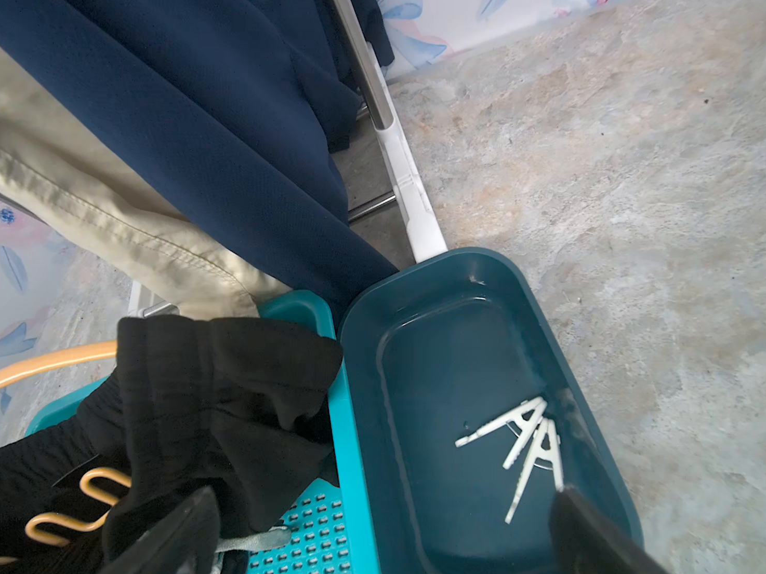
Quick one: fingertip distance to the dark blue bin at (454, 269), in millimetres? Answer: 242 mm.
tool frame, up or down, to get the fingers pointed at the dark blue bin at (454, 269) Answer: Down.
